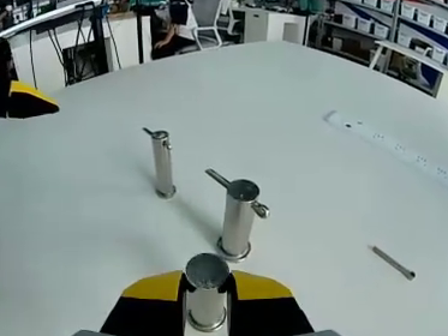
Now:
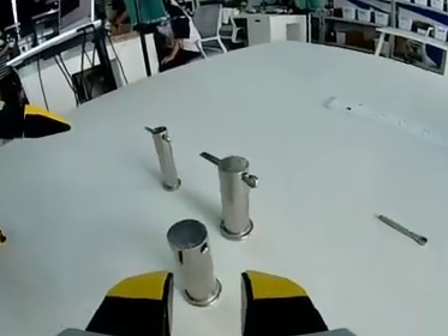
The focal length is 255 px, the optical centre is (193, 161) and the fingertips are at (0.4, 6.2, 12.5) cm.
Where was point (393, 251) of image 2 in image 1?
[383, 285]
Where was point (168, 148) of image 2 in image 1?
[167, 155]
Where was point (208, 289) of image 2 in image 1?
[214, 316]
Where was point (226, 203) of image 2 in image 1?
[228, 226]
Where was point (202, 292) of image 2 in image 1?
[208, 318]
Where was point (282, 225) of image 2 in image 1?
[280, 246]
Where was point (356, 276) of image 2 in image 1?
[346, 306]
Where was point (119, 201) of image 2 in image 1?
[109, 203]
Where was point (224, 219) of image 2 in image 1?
[222, 238]
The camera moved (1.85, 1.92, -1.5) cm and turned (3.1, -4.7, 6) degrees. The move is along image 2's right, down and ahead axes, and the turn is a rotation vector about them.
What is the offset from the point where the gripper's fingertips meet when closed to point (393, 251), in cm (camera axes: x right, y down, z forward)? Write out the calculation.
Match in image 1: (383, 285)
Lens distortion: too large to triangulate
Depth by eye ≈ 14.0 cm
Right of the camera ≈ 15.2 cm
Down from the camera ≈ 6.9 cm
From the fingertips = (right, down, depth) − fingertips = (15.2, 6.9, 14.0) − (0.4, 6.2, 12.5) = (14.8, 0.7, 1.5) cm
Between the fingers? no
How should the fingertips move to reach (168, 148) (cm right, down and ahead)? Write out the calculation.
Match in image 1: (167, 155)
Lens distortion: small
Without the rotation = (167, 155) rotated by (-3.1, 4.7, -6) degrees = (188, 170)
Parallax in y = 170 − 148 = 22 px
Pixels from centre = 170 − 161 = 9 px
Depth = (focal length × move down − pixels from centre × move ahead) ÷ parallax = (255 × 1.92 − 9 × (-1.5)) ÷ 22 = (489.6 − (-13.5)) ÷ 22 = 503.1 ÷ 22 = 22.9 cm
Right of the camera = (x − centre x) × depth ÷ focal length = (168 − 193) × 22.9 ÷ 255 = -2.2 cm
Down from the camera = (y − centre y) × depth ÷ focal length = (148 − 161) × 22.9 ÷ 255 = -1.2 cm
From the fingertips = (right, down, depth) − fingertips = (-2.2, -1.2, 22.9) − (0.4, 6.2, 12.5) = (-2.6, -7.4, 10.4) cm
Between the fingers? no
